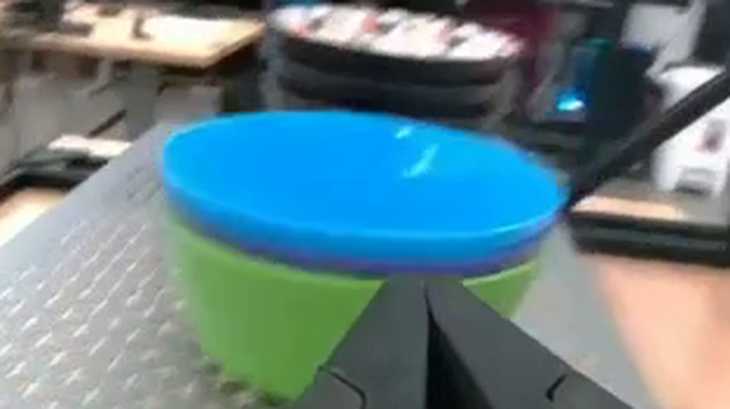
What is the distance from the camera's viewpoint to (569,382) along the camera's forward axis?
0.07 metres

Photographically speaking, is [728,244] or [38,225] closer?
[38,225]

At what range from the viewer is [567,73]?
4.73 metres

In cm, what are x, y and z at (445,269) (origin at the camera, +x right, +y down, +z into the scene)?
(1.9, 1.6, 18.3)

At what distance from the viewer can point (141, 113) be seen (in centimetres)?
226.9

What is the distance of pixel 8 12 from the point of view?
2.03 metres

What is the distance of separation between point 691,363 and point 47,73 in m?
3.66

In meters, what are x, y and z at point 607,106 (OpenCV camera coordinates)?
(1.502, -0.613, 4.696)

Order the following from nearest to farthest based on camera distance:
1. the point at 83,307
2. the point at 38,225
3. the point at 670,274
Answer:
the point at 83,307
the point at 38,225
the point at 670,274

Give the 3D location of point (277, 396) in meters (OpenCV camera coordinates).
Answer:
(-0.024, 0.052, 0.208)

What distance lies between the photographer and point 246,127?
0.26m

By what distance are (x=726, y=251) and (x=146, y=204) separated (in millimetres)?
645

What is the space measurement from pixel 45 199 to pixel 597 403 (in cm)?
74.0

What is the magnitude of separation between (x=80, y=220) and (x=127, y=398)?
126 mm

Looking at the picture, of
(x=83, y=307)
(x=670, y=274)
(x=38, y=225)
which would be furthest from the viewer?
(x=670, y=274)

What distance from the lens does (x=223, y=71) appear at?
2132 millimetres

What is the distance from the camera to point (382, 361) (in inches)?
3.06

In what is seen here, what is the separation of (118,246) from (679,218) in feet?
2.42

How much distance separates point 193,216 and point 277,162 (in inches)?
2.80

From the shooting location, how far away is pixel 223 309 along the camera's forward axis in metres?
0.20

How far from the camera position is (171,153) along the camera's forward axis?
0.717 ft

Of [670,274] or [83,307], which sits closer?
[83,307]
